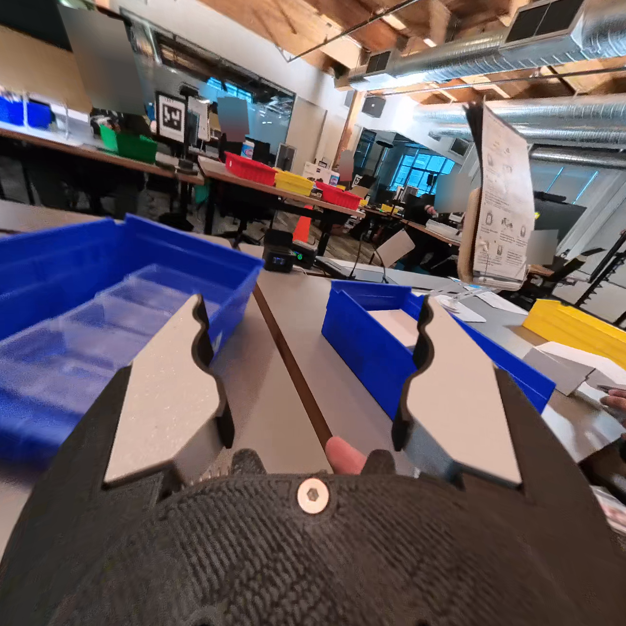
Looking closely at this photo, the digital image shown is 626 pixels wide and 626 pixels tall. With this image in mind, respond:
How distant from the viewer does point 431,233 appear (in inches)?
110.32

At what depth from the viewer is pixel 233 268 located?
403 mm

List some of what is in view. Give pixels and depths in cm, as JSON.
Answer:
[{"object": "yellow bin", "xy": [572, 325], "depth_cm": 80.4}, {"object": "paper stand", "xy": [501, 203], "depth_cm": 68.4}, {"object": "smaller blue bin", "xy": [369, 349], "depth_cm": 37.2}]

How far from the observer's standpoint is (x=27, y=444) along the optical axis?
16.7 centimetres

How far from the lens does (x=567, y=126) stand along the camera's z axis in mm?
4368

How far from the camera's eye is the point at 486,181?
0.646m

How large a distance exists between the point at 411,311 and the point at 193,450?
0.536 metres

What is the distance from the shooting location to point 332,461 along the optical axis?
25.2 centimetres

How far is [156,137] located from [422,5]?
4.098 metres

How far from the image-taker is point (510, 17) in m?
3.026

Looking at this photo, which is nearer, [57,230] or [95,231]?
[57,230]

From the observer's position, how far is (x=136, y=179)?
1.525 meters

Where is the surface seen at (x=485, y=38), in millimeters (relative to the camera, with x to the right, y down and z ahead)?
(1946, -3083, 2955)

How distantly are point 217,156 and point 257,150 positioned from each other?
151.7 centimetres

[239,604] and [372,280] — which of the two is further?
[372,280]

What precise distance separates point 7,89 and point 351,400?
6.518 feet

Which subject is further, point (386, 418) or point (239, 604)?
point (386, 418)

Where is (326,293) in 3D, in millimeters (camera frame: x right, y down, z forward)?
(33, -47, 647)
